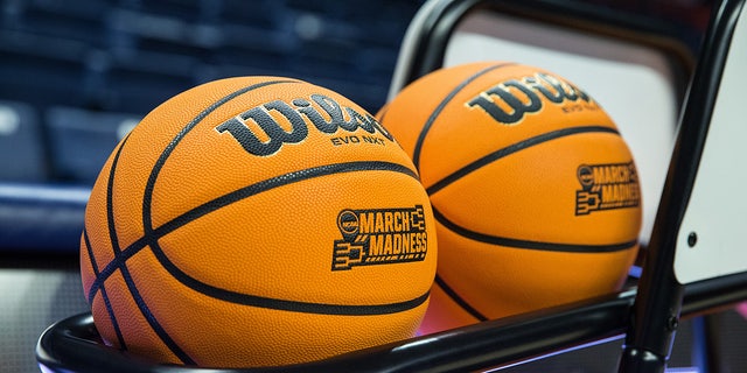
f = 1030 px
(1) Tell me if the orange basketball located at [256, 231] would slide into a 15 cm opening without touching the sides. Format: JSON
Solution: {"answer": false}
